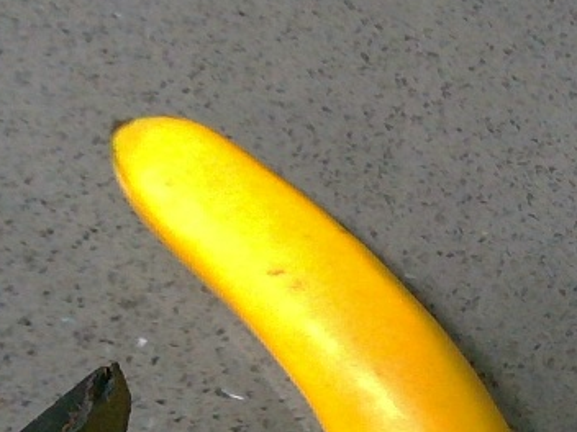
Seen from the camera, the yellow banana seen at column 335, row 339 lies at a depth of 14.2 cm.
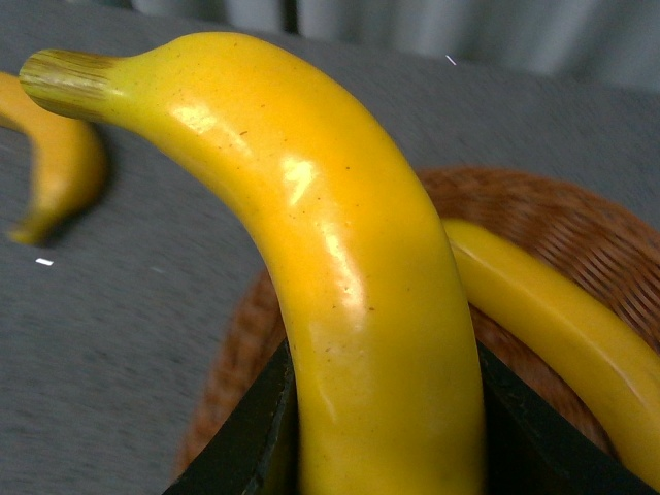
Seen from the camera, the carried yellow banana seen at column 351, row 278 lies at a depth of 7.1 cm.
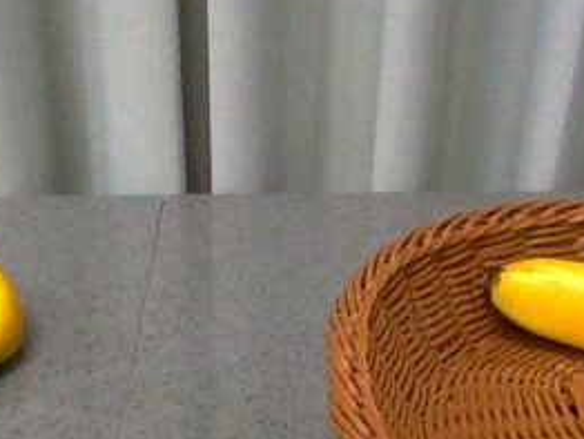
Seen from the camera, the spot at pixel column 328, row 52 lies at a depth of 65.1 cm.
